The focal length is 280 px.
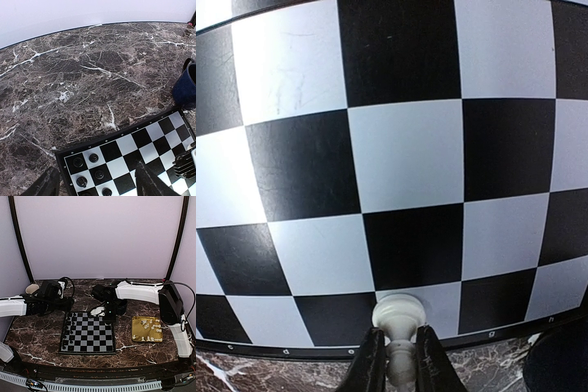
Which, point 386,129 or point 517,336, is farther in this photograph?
point 517,336

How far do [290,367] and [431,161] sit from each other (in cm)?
14.9

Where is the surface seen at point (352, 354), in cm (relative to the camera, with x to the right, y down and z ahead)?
(-1.8, 7.1, 11.2)

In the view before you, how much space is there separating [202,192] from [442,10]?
0.093 meters

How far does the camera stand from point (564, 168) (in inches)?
3.22

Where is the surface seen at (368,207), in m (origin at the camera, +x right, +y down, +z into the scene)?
(-0.007, 0.004, 0.084)

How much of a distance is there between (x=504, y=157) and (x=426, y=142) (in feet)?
0.081

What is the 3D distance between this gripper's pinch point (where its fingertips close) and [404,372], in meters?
0.023

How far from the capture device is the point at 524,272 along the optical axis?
0.098m

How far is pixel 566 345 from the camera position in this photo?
118mm

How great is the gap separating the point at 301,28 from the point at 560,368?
0.185 m

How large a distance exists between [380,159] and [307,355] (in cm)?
9.8

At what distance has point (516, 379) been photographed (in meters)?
0.159

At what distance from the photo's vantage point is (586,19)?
0.063 metres

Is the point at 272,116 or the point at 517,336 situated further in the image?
the point at 517,336

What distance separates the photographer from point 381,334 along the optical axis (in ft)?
0.259

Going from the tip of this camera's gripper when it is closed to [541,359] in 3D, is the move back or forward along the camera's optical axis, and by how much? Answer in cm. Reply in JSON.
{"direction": "forward", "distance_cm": 3.4}

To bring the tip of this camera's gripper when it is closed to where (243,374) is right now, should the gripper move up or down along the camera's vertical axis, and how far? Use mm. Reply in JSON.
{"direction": "down", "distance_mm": 70}

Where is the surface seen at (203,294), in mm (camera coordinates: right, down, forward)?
(-82, 43, 97)

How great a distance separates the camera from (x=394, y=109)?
0.242 ft

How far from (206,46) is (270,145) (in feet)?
0.126

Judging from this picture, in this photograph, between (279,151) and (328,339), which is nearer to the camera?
(279,151)

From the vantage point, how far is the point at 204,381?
155mm

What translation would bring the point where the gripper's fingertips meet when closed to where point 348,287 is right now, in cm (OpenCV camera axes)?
(-1.8, -2.0, 0.2)

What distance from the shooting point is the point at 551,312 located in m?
0.109
